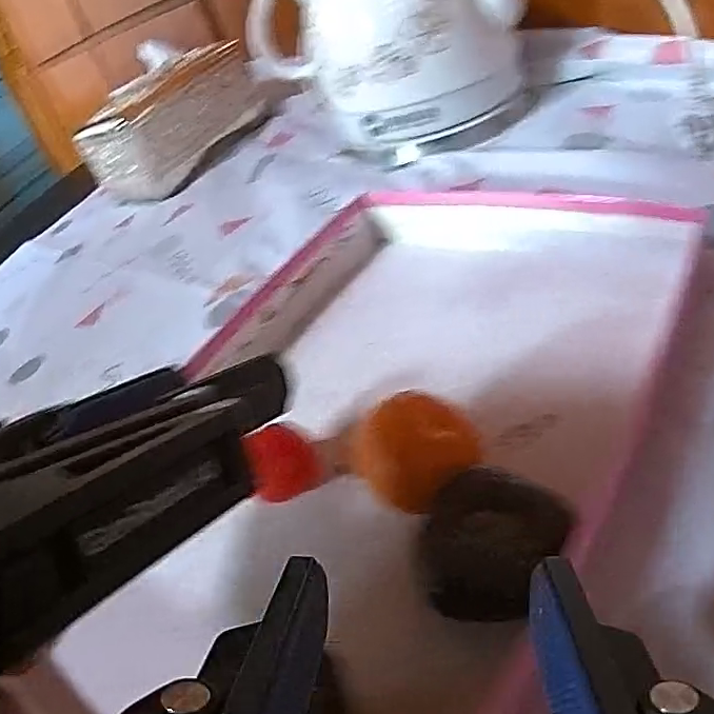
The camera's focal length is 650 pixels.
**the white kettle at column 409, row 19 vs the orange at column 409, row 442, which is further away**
The white kettle

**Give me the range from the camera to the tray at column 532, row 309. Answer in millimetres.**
Approx. 274mm

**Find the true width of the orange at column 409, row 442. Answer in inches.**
Approx. 1.4in

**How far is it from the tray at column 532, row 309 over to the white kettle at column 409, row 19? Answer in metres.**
Approx. 0.229m

